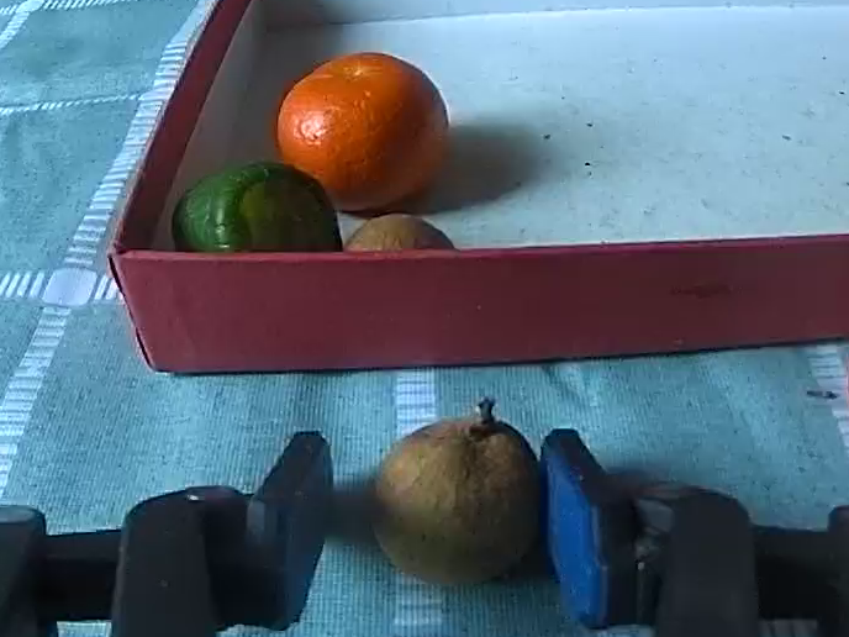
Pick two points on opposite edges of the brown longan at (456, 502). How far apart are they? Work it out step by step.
Real span ≈ 2.8 cm
Opposite edges: (456, 419), (456, 587)
Span in pixels = 587 - 419 = 168 px
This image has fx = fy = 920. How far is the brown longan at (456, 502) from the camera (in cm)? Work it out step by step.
Distance = focal length * real span / span in pixels = 920 * 2.8 / 168 = 15.3 cm
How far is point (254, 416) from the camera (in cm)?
18.5
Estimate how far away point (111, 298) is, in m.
0.221
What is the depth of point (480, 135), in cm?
26.7
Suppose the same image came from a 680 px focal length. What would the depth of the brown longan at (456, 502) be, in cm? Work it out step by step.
Distance = focal length * real span / span in pixels = 680 * 2.8 / 168 = 11.3 cm
